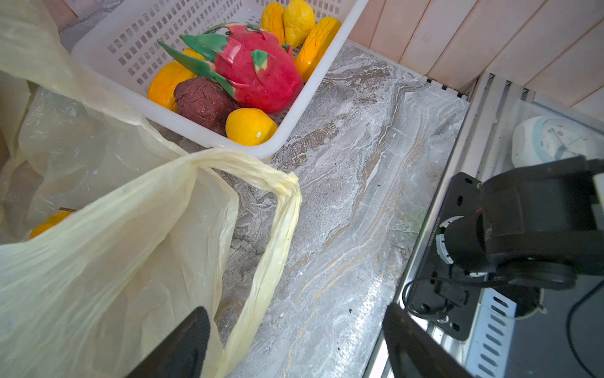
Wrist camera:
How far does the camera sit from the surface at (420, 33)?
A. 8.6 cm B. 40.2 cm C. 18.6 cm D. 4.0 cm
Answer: B
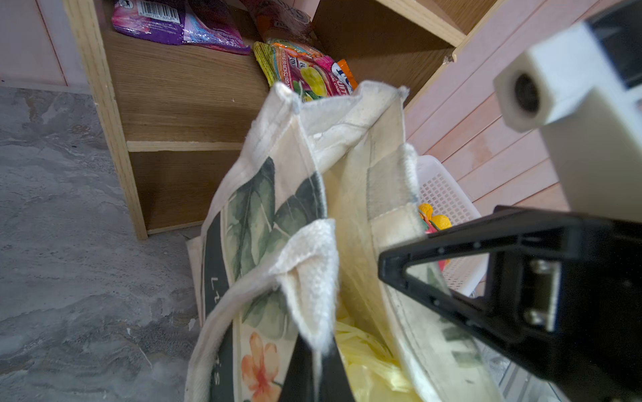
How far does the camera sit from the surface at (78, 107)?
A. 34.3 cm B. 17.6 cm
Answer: A
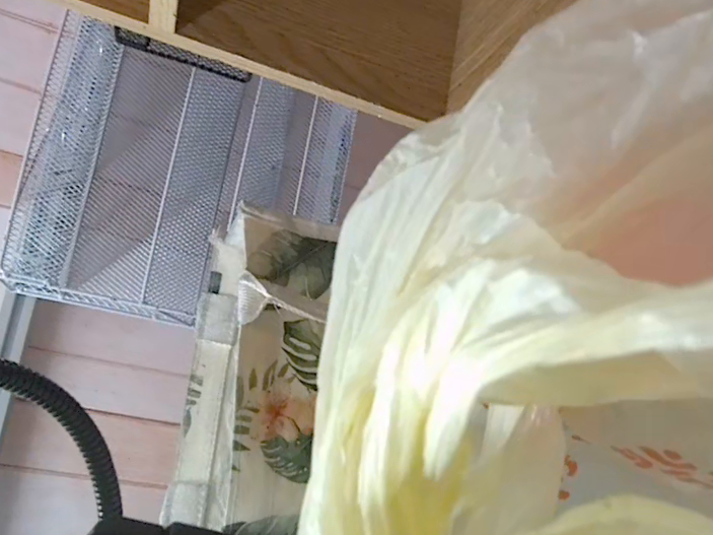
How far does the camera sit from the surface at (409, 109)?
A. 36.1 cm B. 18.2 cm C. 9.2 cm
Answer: A
